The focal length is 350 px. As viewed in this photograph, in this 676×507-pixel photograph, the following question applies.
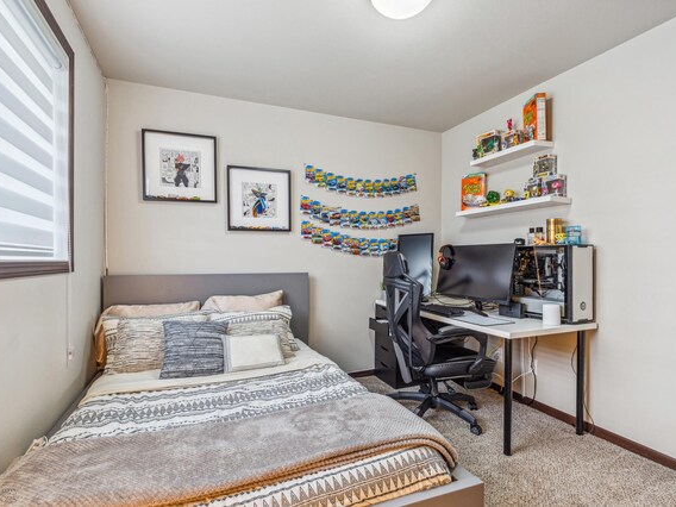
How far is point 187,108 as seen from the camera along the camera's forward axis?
2830mm

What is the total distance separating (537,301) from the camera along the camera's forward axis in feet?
8.32

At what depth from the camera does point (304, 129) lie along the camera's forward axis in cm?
324

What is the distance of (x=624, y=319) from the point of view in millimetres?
2287

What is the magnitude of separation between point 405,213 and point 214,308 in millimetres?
2086

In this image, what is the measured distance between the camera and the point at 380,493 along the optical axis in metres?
1.14

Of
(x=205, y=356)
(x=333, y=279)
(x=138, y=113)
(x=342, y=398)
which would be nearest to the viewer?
(x=342, y=398)

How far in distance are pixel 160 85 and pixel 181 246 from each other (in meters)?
1.28

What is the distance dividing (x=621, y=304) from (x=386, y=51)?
222 centimetres

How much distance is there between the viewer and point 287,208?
3.15m

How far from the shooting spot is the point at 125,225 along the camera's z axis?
2.66 meters

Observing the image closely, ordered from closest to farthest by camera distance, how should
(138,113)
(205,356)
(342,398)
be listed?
1. (342,398)
2. (205,356)
3. (138,113)

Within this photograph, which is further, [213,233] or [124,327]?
[213,233]

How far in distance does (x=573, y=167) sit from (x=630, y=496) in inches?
78.7

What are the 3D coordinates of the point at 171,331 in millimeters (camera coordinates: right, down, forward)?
(-1022, 479, 2130)

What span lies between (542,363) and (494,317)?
0.66 m

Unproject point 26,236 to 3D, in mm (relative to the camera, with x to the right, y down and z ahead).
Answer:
(-1313, -73, 1444)

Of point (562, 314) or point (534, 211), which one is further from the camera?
point (534, 211)

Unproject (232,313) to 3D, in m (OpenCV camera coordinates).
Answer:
(-0.76, 0.43, 2.51)

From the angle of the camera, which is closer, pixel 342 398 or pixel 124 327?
pixel 342 398

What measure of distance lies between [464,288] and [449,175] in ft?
4.50

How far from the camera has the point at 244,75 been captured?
2595 millimetres

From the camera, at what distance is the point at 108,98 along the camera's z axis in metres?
2.62
